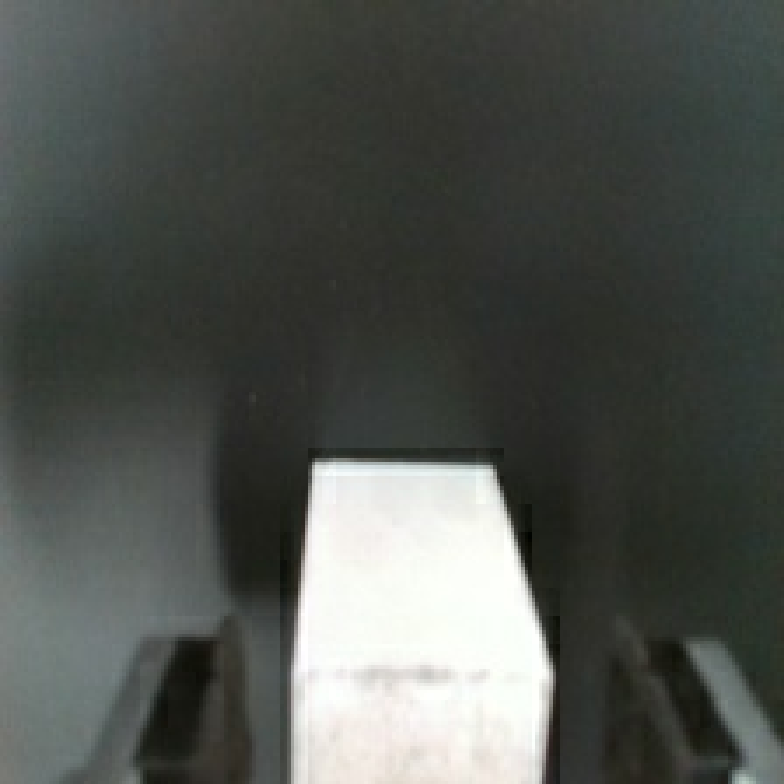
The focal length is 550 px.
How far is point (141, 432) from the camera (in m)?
0.09
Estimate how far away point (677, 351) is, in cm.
9.3
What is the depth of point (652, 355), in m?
0.09
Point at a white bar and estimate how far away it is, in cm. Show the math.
Position in the image: (421, 656)
Edges: (299, 623), (537, 623)
Apparent size = 537 − 299 = 238 px
Physical size ≈ 3.1 cm
Distance from the camera = focal length × physical size ÷ apparent size = 550 × 3.1 ÷ 238 = 7.2 cm
